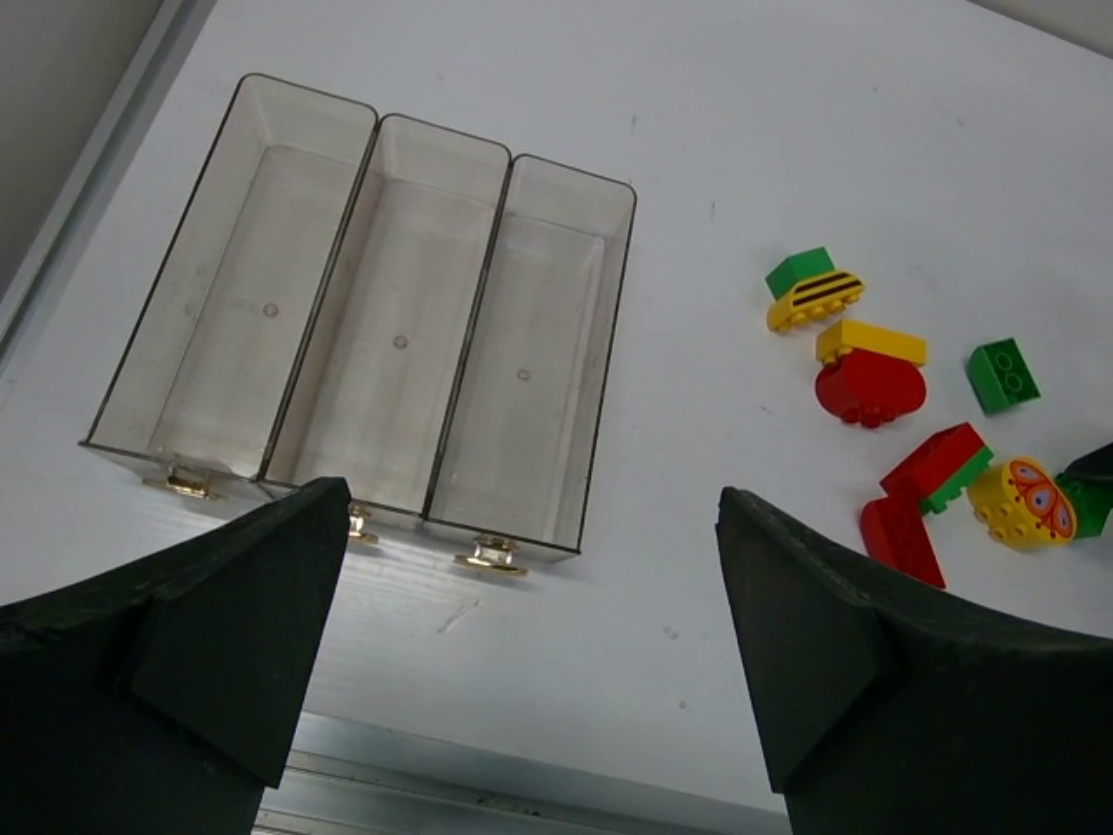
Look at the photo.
The green lego brick at <999, 373> is approximately 0.040 metres in width.
Straight-line distance, the green lego brick at <999, 373> to the yellow brick at <847, 334>: 0.132 metres.
